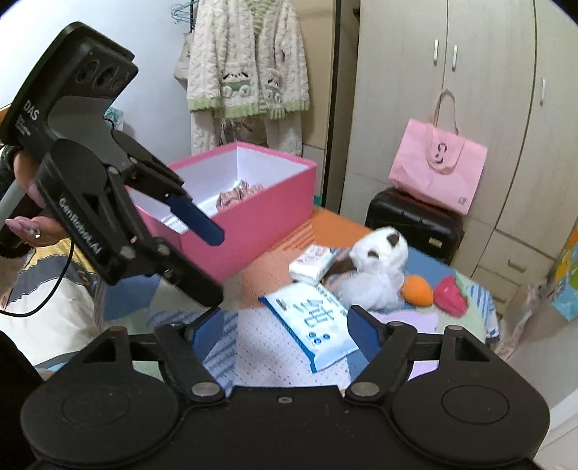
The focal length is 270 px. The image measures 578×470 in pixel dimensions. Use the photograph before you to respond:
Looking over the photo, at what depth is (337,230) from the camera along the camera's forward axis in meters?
0.484

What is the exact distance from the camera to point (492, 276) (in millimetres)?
909

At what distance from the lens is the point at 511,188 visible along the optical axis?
0.711m

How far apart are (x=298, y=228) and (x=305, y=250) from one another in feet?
0.208

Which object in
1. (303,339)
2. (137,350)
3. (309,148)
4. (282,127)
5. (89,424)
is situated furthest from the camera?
(309,148)

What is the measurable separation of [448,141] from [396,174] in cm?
23.1

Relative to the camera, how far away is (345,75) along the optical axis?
105.4 cm

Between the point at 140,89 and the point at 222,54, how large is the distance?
0.669 m

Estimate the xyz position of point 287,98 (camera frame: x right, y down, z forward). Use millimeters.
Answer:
(11, -675, 1056)

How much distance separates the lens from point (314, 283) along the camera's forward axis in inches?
13.53

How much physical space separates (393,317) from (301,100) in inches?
42.01

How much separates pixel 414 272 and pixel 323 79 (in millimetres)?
1068

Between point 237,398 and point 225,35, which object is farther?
point 225,35

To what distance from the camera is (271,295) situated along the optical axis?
0.336 m

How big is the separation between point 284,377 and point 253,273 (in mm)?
169

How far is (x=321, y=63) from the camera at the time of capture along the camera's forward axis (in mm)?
1019

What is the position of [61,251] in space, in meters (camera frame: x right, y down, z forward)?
(-0.833, -0.002, 0.751)

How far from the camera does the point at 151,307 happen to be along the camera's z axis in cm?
32.1

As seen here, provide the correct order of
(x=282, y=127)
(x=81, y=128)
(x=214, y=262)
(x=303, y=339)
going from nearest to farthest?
(x=81, y=128) < (x=303, y=339) < (x=214, y=262) < (x=282, y=127)

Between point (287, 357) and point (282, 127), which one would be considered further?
point (282, 127)

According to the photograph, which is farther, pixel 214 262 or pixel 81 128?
pixel 214 262

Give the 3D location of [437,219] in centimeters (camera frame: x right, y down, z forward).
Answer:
(51.6, -10.9, 80.1)

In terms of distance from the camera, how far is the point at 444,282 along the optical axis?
1.093ft
